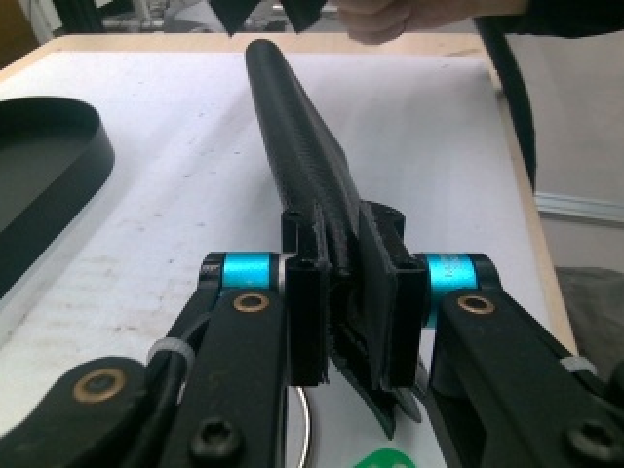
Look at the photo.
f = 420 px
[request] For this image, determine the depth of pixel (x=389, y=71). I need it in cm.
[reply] 40.6 cm
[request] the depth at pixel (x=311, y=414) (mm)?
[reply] 175 mm
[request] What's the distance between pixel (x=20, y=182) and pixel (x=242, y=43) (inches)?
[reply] 11.3 in
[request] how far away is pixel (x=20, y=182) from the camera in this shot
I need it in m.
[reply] 0.309 m
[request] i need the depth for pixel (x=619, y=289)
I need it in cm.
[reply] 34.1 cm
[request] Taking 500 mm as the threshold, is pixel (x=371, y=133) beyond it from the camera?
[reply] no
